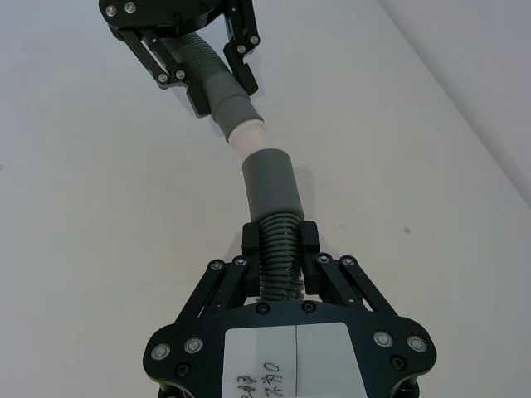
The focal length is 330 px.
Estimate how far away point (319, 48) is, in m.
0.334
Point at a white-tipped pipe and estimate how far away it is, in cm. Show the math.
Location: (247, 140)
Opposite edges: (231, 146), (265, 131)
Size in the image = sqrt((265 - 231)**2 + (146 - 131)**2) = 37 px
Actual size ~ 2.0 cm
Distance = focal length * actual size / size in the image = 330 * 2.0 / 37 = 17.8 cm
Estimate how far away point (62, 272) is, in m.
0.213
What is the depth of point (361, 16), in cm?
36.9
